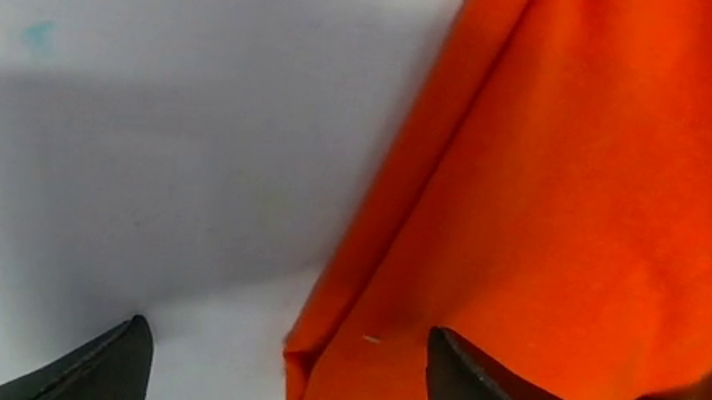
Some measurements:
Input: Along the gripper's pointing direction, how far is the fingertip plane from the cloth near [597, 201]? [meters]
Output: 0.033 meters or so.
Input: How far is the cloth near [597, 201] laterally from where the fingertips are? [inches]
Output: Probably 3.1 inches to the right.
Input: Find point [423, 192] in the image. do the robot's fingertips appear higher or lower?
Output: In the image, the robot's fingertips appear lower than point [423, 192].
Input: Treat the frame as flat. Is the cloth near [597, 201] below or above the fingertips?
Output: In the frame, the cloth near [597, 201] is above the fingertips.
